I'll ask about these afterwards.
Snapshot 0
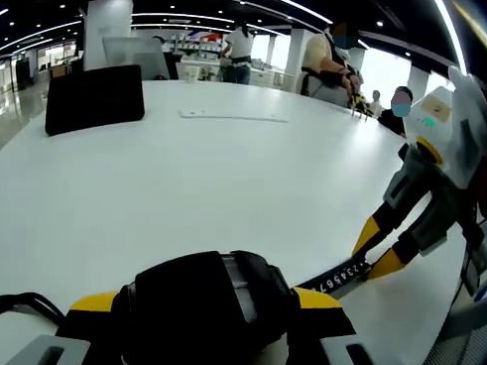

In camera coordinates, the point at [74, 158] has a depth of 24.4 cm.
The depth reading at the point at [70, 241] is 14.0 cm.
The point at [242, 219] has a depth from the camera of 22.1 cm.
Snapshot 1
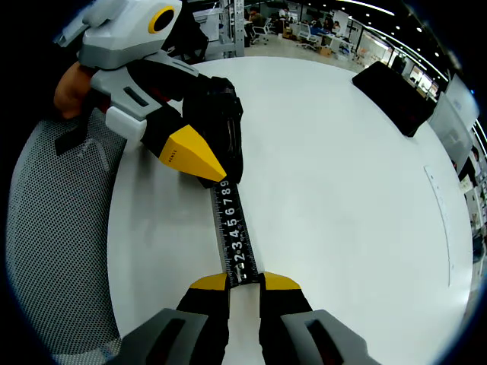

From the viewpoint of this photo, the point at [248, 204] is 14.9 cm away.
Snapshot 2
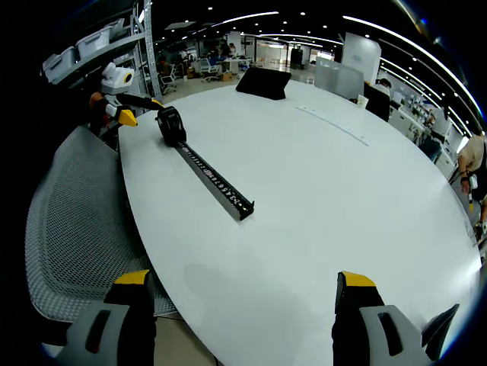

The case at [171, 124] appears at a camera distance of 31.5 cm.
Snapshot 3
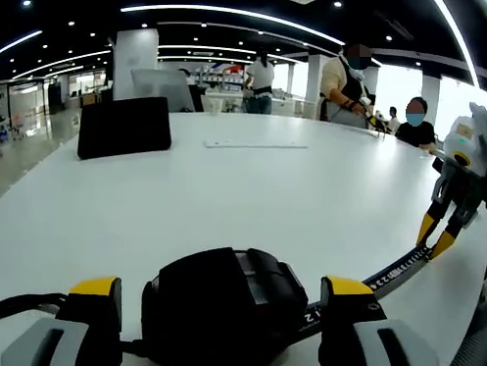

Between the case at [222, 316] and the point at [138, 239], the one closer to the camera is the case at [222, 316].
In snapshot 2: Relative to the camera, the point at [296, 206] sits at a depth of 23.1 cm.
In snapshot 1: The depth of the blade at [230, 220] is 12.3 cm.
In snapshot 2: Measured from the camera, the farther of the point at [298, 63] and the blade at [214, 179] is the point at [298, 63].
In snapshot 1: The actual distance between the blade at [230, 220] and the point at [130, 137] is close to 10.2 cm.
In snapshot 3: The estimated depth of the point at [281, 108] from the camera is 350.9 cm.
